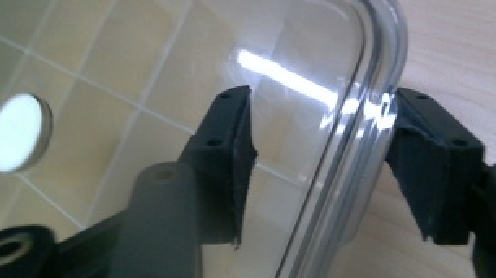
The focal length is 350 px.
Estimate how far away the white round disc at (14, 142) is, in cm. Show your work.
Real size ≈ 3.6 cm
Edge pixels: (0, 172), (38, 96)
Apparent size = √((38 − 0)² + (172 − 96)²) = 85 px
Depth = focal length × real size / apparent size = 350 × 3.6 / 85 = 14.8 cm
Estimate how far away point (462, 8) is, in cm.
18.2
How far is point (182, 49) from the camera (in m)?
0.193
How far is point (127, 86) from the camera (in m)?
0.218
